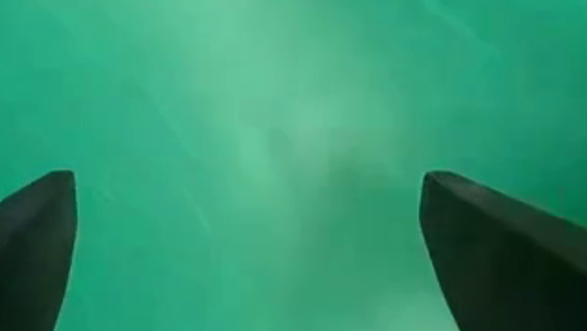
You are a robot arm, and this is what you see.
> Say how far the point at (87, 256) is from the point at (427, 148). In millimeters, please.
143mm
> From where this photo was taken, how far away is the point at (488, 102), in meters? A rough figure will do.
0.21m
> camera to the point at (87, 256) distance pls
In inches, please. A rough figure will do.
10in
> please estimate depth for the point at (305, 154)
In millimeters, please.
226mm
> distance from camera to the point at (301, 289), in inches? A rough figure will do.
9in
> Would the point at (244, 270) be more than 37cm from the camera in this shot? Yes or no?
No
